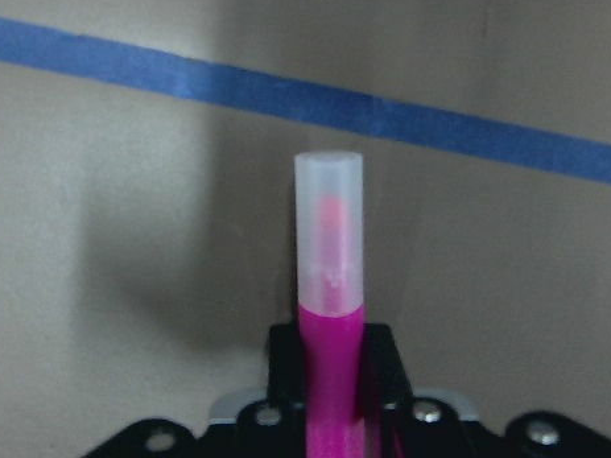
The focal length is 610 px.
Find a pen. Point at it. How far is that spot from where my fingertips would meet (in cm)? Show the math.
Where the fingertips would meet: at (329, 363), depth ≈ 16.0 cm
Pen: at (329, 177), depth ≈ 13.9 cm
Ahead = object depth - fingertip depth = 13.9 - 16.0 = -2.1 cm
Right of the fingertips ≈ -0.2 cm
Down from the fingertips ≈ -5.0 cm
Straight-line distance = √(ahead² + right² + down²) = √((-2.1)² + (-0.2)² + (-5.0)²) = 5.4 cm
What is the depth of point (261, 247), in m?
0.155
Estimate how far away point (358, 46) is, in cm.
15.0
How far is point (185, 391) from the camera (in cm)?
15.8
